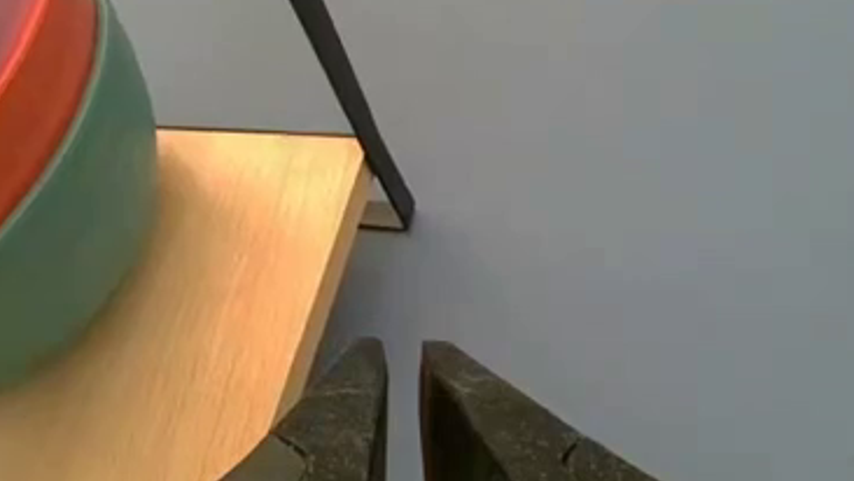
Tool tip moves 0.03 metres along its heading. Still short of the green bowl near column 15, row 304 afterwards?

yep

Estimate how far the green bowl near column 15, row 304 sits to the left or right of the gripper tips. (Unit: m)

left 0.083

